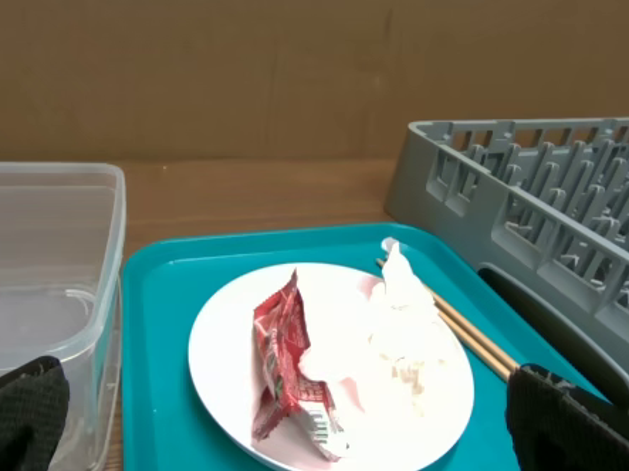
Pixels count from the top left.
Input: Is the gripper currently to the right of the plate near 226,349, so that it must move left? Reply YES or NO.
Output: YES.
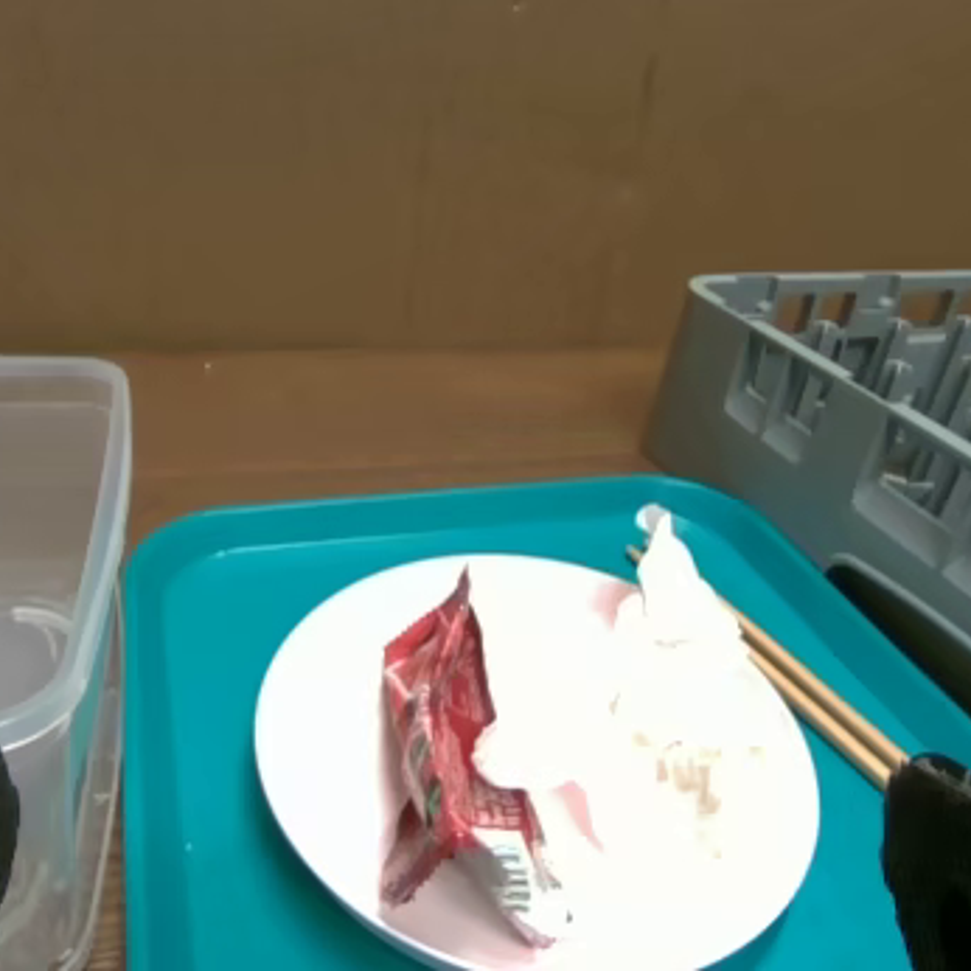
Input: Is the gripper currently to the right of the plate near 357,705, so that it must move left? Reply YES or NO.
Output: YES.
